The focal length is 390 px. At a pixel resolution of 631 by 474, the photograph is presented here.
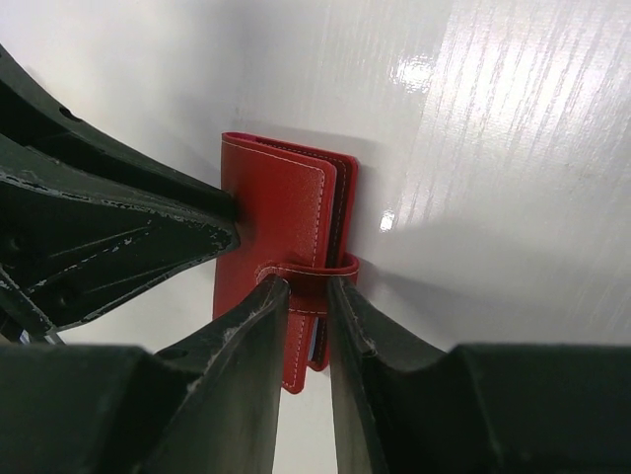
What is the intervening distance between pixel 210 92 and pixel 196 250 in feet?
0.296

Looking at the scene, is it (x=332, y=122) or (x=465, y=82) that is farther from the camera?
(x=332, y=122)

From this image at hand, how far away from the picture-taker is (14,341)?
0.140 metres

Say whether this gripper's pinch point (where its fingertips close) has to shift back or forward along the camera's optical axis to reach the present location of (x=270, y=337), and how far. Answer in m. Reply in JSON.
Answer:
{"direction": "back", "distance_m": 0.050}

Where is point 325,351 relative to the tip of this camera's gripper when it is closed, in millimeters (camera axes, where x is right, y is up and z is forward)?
(8, -33, 25)

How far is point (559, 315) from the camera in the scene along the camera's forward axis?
12.5 cm

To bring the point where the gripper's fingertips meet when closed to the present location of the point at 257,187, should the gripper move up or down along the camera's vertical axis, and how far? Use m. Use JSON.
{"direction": "up", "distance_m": 0.040}

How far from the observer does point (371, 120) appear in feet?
0.495

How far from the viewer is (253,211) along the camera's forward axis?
17.5 centimetres

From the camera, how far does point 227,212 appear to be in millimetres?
185

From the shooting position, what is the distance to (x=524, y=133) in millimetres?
120

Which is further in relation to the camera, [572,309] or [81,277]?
[81,277]

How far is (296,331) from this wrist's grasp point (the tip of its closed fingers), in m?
0.026

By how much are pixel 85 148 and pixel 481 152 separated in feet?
0.489

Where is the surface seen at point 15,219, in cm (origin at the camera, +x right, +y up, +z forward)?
(-10.0, 0.6, 13.0)

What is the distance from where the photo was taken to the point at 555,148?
11.6 cm

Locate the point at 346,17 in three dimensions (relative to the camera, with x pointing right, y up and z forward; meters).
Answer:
(0.013, 0.084, 0.148)

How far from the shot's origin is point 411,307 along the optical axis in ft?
0.516

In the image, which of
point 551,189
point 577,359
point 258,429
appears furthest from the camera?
point 551,189

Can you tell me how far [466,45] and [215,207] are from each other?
0.121 metres

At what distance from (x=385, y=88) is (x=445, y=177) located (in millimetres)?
40

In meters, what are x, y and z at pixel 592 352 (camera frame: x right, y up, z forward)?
(0.024, -0.010, 0.034)

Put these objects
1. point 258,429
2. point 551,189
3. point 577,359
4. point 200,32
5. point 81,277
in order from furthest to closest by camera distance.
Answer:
point 200,32, point 81,277, point 551,189, point 258,429, point 577,359

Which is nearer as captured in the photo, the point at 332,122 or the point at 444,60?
the point at 444,60

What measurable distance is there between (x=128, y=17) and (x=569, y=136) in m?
0.244

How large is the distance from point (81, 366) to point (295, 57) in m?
0.160

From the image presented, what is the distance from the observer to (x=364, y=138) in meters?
0.154
